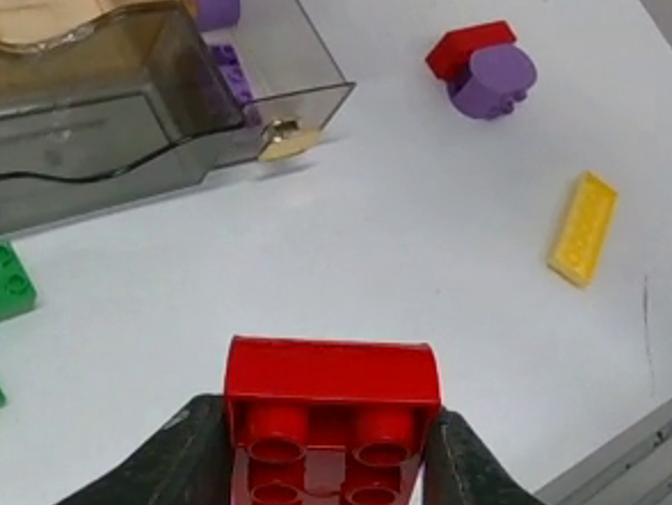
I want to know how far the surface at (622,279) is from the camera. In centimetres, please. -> 64.9
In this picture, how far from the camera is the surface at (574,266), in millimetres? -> 620
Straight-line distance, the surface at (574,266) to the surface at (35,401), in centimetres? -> 37.0
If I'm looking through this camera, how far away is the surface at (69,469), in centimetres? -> 41.4
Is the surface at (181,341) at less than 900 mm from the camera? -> yes
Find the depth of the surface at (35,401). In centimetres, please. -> 42.3
